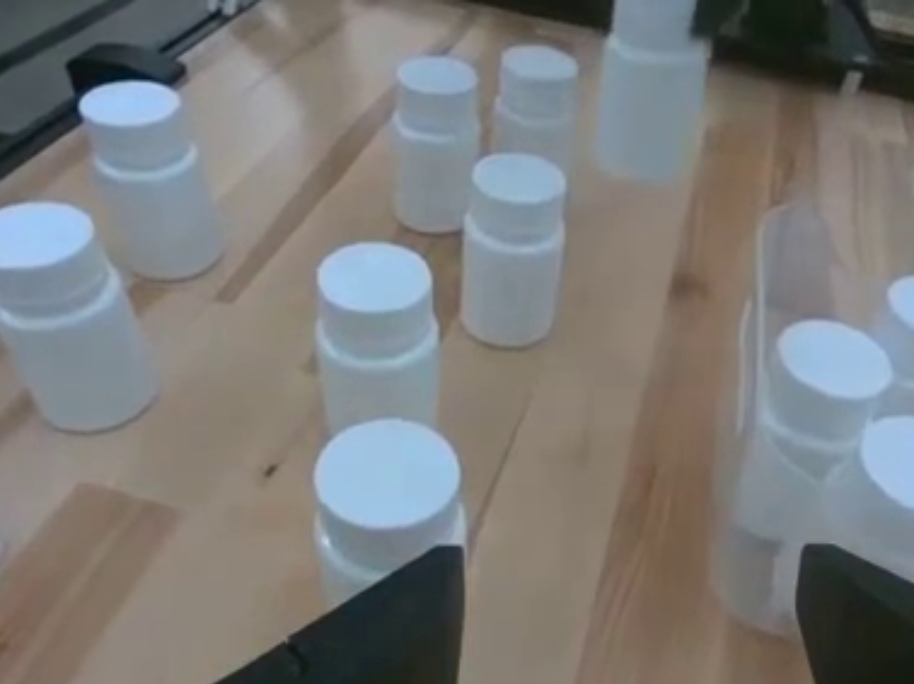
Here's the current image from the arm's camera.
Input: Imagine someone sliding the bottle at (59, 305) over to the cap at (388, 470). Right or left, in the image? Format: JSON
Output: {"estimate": "right"}
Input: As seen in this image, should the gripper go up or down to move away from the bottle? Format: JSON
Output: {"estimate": "down"}
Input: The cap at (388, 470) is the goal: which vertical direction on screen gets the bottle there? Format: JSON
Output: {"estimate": "down"}
